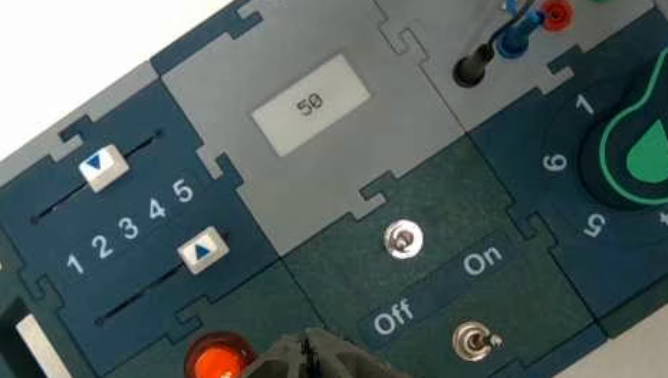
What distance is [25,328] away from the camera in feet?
0.986

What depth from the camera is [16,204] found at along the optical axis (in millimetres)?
283

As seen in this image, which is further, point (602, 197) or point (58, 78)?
point (58, 78)

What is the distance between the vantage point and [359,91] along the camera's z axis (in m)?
0.298

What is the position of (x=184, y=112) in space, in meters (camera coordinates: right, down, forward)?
(-0.071, -0.036, 0.292)

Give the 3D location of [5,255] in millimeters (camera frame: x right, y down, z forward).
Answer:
(-157, 31, 280)

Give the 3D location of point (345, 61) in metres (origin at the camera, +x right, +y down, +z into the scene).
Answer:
(0.004, -0.059, 0.299)

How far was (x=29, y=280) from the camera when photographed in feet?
0.916

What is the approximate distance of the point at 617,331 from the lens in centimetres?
29.1

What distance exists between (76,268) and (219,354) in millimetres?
80

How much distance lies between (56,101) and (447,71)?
229 millimetres

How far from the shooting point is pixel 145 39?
0.376 metres

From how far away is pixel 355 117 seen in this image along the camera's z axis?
29.7 centimetres

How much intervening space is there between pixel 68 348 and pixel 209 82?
14.3 centimetres

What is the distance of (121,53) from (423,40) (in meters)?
0.184

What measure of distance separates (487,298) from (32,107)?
0.283 metres

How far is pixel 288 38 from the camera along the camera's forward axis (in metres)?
0.299

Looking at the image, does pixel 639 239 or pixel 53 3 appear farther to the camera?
pixel 53 3

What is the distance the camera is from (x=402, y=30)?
0.302m

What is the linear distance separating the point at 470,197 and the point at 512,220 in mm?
21

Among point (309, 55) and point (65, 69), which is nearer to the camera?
point (309, 55)
